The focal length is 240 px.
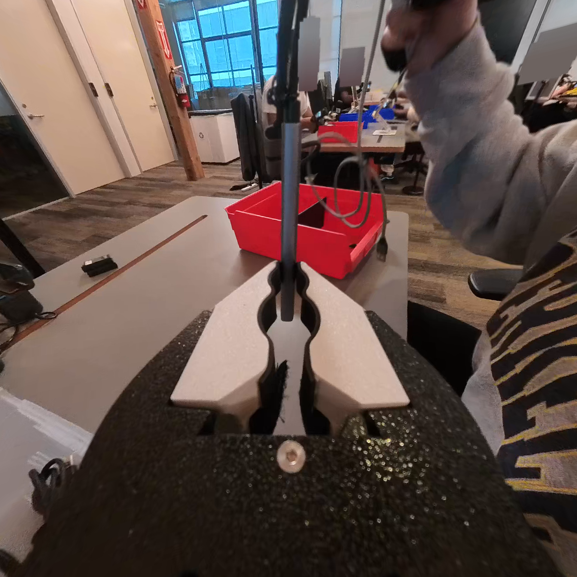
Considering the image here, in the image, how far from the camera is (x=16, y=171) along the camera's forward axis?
281.7 centimetres

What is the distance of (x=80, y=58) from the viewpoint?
3091mm

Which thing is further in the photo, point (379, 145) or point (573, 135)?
point (379, 145)

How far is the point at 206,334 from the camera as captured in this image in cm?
8.4

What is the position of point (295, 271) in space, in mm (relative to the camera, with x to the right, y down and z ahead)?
(4, -10, 135)

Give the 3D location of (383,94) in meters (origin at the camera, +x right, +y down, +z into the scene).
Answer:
(1.361, -2.776, 3.464)

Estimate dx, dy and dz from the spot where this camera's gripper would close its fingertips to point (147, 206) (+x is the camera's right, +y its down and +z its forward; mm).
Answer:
(-1679, -954, 2723)

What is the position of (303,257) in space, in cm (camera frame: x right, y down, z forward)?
(3.0, -6.2, 48.1)

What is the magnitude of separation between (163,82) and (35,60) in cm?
140.9

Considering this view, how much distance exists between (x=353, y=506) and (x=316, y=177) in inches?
93.62

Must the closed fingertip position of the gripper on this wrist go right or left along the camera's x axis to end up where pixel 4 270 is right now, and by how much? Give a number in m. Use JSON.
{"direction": "left", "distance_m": 0.490}

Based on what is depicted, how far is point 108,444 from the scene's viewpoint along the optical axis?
5.5 centimetres

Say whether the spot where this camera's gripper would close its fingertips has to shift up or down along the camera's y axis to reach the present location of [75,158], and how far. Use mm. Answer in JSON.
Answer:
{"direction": "up", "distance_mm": 1752}

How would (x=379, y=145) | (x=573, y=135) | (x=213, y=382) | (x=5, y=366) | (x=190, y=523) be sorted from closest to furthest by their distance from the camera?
(x=190, y=523)
(x=213, y=382)
(x=573, y=135)
(x=5, y=366)
(x=379, y=145)

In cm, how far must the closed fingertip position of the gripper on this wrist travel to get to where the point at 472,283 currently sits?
45.2

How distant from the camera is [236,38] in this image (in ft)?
14.239

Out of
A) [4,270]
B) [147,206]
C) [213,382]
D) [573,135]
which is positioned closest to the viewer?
[213,382]

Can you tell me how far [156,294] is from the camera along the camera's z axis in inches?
18.43

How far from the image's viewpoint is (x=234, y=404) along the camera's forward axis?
0.065m

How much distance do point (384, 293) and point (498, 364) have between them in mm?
195

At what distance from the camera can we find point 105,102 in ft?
11.326

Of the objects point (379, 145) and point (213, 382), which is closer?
point (213, 382)

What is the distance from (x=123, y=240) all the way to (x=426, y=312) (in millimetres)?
767

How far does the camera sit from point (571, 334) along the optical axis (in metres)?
0.200

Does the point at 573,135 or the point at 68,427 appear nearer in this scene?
the point at 68,427

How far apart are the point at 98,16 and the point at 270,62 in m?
2.485

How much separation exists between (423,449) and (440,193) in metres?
0.406
